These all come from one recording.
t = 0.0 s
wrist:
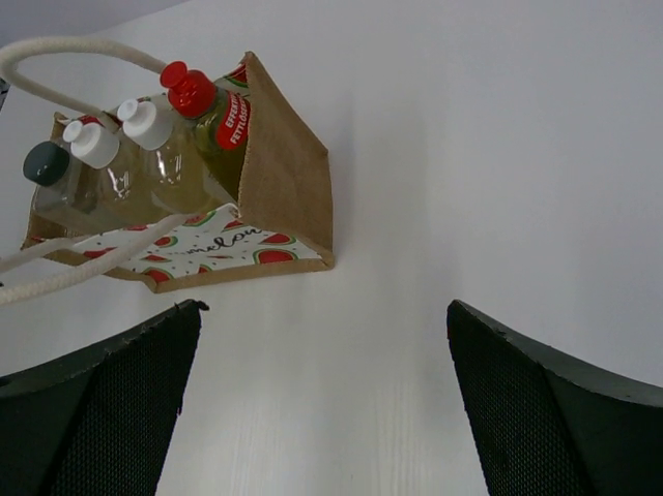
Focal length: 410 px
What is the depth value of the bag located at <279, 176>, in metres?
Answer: About 0.323 metres.
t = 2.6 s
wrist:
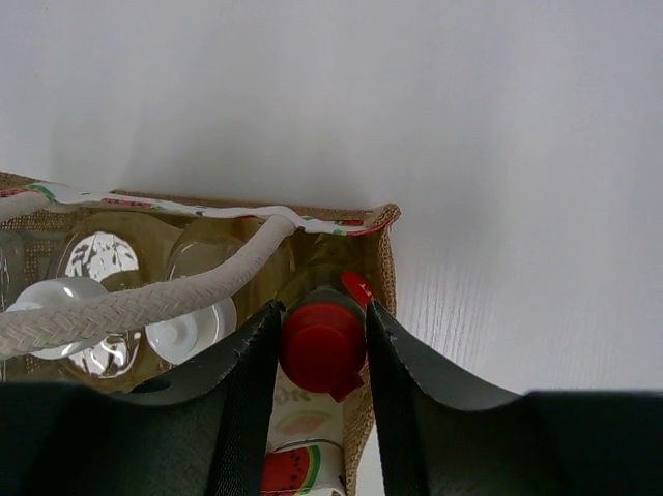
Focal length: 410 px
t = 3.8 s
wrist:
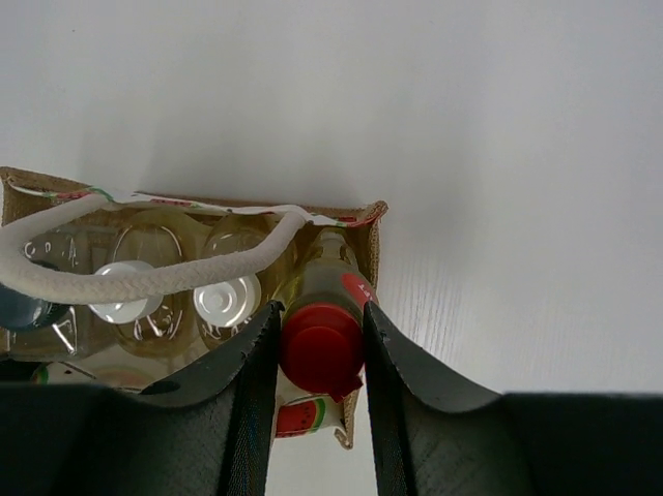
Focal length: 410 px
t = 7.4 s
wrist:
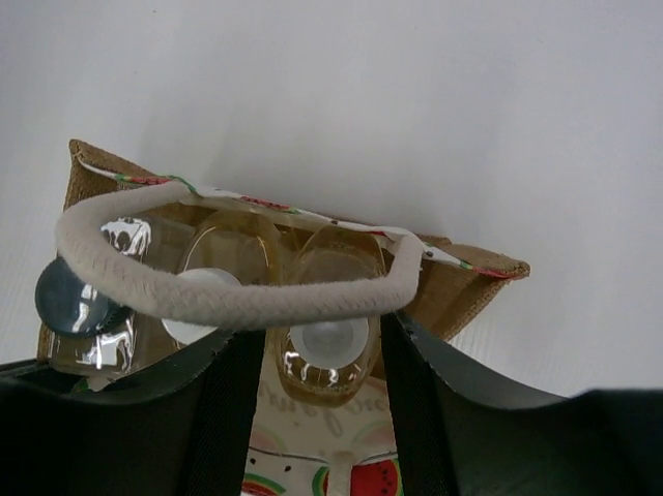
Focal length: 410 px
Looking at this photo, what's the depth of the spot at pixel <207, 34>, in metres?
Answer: About 0.348 metres.
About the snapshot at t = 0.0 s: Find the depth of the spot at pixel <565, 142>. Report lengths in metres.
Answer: About 0.360 metres.
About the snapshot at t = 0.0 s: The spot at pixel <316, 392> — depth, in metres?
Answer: About 0.363 metres.
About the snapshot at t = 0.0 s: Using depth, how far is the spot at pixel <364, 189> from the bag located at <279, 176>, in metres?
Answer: About 0.118 metres.
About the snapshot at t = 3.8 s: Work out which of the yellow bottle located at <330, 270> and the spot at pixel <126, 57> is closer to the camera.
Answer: The yellow bottle located at <330, 270>.
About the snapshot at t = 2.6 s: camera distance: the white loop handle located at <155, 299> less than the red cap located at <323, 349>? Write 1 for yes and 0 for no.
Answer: 1
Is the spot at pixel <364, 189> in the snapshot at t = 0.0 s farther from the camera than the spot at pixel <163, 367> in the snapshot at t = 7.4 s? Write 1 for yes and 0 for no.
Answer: 1
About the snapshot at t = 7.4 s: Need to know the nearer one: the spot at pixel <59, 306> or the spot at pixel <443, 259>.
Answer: The spot at pixel <59, 306>.
